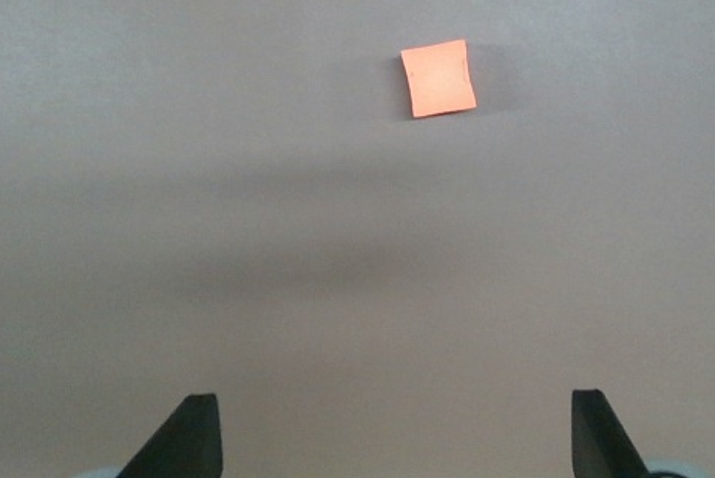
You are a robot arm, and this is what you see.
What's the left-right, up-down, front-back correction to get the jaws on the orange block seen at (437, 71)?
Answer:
16 millimeters right, 116 millimeters up and 420 millimeters forward to reach the orange block seen at (437, 71).
